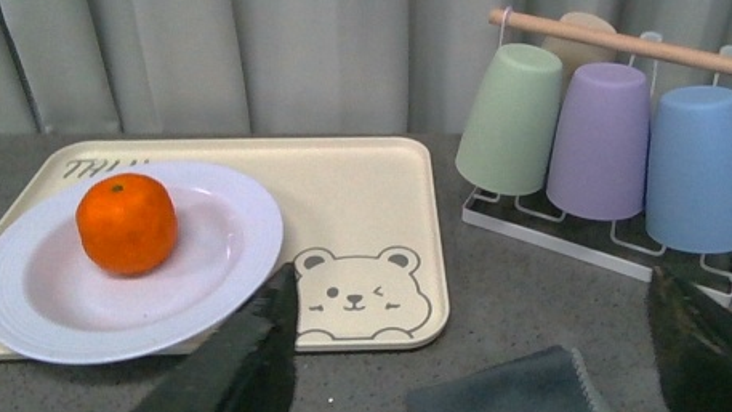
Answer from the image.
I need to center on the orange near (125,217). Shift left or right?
Left
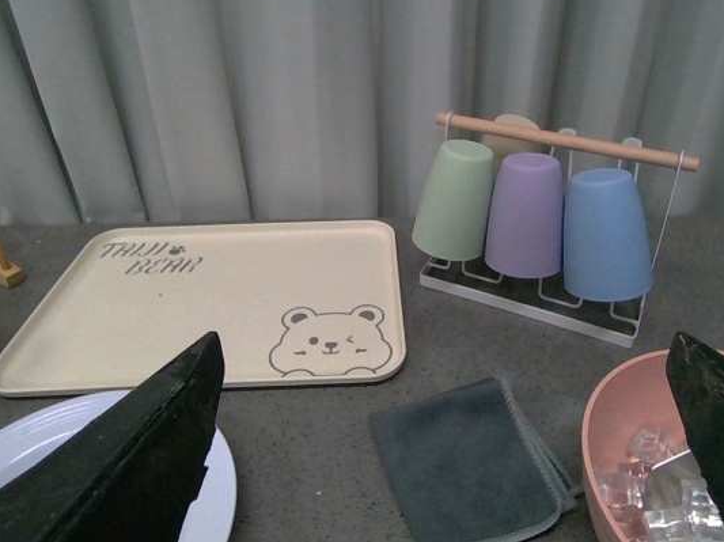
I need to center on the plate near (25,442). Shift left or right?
Left
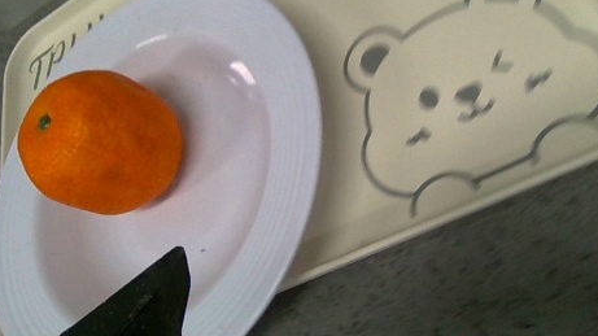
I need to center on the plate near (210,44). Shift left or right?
Left
